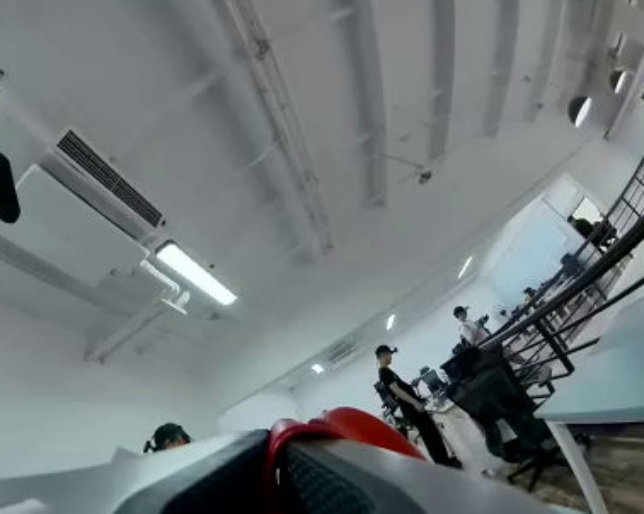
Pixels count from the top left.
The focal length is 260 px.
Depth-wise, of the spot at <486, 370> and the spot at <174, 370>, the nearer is the spot at <486, 370>.
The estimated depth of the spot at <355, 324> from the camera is 3.9 m.
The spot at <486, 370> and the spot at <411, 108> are 3.7 m apart.
